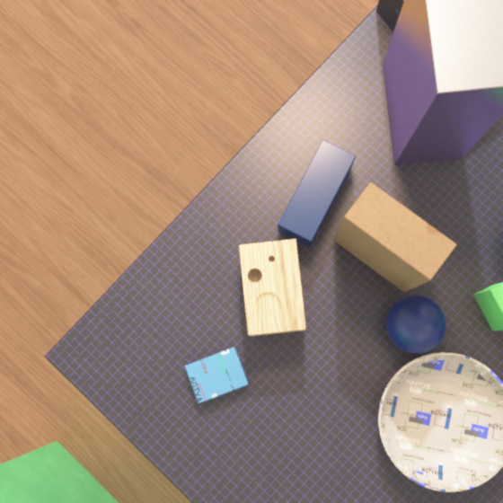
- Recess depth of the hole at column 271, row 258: 1cm
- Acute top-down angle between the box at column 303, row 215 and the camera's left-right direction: 62°
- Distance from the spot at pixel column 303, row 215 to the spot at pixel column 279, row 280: 8cm
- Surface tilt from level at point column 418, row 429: 0°
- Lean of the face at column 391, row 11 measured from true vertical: 0°
